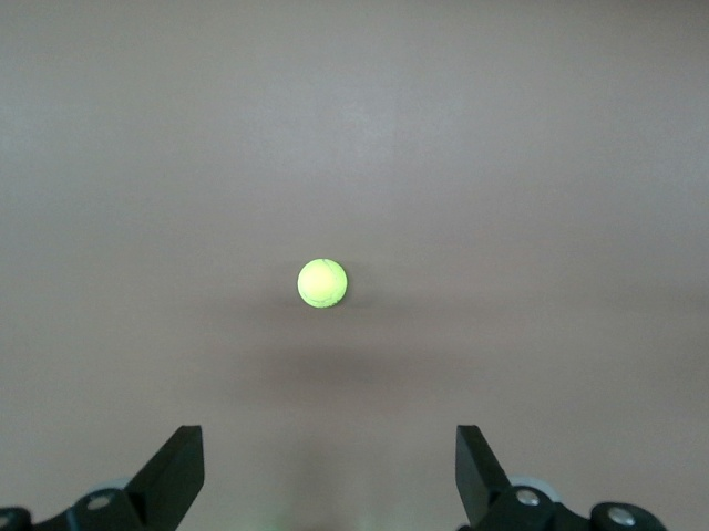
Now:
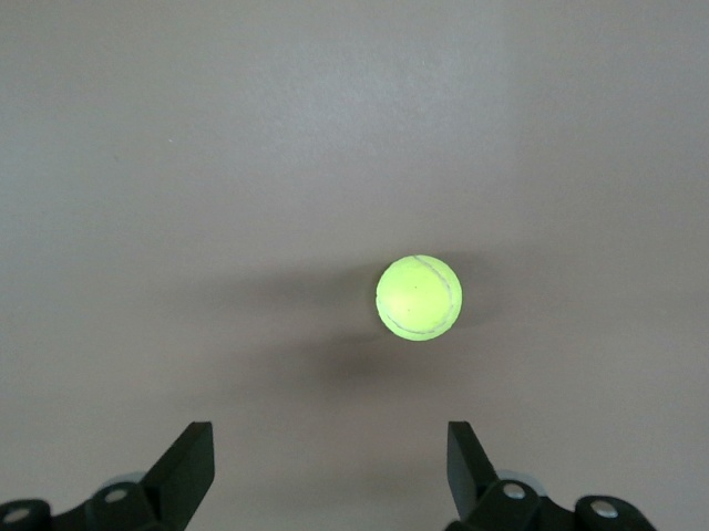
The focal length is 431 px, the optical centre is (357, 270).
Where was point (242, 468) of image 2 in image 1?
[204, 375]
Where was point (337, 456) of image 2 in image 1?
[264, 376]
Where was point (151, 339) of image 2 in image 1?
[163, 284]
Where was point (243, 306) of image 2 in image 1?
[221, 273]
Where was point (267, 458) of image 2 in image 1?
[221, 371]
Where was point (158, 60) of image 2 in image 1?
[197, 126]
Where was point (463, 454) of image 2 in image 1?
on the gripper
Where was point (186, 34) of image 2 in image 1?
[214, 114]
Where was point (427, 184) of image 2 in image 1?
[339, 218]
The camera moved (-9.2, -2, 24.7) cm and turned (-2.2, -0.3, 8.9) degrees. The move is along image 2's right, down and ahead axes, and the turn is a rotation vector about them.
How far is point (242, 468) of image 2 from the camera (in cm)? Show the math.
In image 1: (204, 375)
Lens distortion: small
With the camera's turn undone = (204, 375) rotated by (2.2, 0.3, -8.9) degrees = (225, 379)
Disparity in y = 379 - 468 = -89 px
Pixels from centre = 379 - 270 = 109 px
Depth = (focal length × move down - pixels from centre × move ahead) / disparity = (431 × (-2) - 109 × 24.7) / (-89) = (-862 - 2692.3) / (-89) = -3554.3 / (-89) = 39.9 cm
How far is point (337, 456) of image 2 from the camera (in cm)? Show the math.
In image 1: (264, 376)
Lens distortion: small
With the camera's turn undone = (264, 376) rotated by (2.2, 0.3, -8.9) degrees = (283, 371)
Disparity in y = 371 - 456 = -85 px
Pixels from centre = 371 - 270 = 101 px
Depth = (focal length × move down - pixels from centre × move ahead) / disparity = (431 × (-2) - 101 × 24.7) / (-85) = (-862 - 2494.7) / (-85) = -3356.7 / (-85) = 39.5 cm
